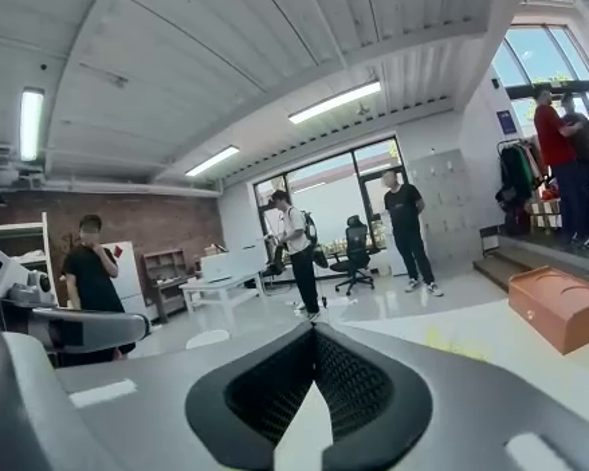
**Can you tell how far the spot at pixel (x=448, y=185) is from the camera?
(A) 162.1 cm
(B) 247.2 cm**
(B)

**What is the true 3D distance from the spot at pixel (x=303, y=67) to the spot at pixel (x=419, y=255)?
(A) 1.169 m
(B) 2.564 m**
(B)

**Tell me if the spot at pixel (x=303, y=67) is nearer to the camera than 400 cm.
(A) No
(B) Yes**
(B)

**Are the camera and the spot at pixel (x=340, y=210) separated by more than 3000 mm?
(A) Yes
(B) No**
(A)

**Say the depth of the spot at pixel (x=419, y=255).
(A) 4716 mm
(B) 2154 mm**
(B)

